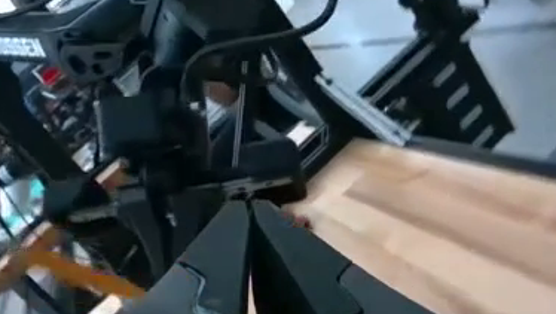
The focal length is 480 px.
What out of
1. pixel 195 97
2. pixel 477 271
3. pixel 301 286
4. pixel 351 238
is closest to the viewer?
pixel 301 286

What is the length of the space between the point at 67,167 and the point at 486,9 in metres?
2.732

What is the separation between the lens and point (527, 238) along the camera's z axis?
1.408ft

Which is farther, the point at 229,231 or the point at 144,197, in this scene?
the point at 144,197

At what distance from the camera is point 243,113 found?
0.344 meters

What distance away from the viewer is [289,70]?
0.692 m

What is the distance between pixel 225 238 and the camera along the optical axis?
83 mm

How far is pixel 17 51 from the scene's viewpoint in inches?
17.12

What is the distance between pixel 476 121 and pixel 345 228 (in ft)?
1.152

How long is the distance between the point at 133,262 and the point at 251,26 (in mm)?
433

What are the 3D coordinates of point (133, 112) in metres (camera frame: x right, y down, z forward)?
(-0.103, -0.032, 0.330)

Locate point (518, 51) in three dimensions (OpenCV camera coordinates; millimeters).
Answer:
(1061, -476, 2297)

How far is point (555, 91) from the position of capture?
192.6 centimetres

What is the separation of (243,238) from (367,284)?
2.3cm

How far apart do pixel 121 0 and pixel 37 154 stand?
269mm

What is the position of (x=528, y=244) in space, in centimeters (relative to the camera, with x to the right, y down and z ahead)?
(20.1, 7.1, 42.4)

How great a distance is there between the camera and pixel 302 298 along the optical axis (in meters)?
0.068

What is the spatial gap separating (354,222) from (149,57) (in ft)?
1.060

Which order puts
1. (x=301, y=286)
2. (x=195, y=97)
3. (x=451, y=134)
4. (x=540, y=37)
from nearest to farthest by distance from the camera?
(x=301, y=286) → (x=195, y=97) → (x=451, y=134) → (x=540, y=37)

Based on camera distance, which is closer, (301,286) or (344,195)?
(301,286)

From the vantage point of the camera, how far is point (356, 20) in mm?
3732

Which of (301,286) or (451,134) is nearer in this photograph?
(301,286)

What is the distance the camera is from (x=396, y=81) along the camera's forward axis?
2.505 ft
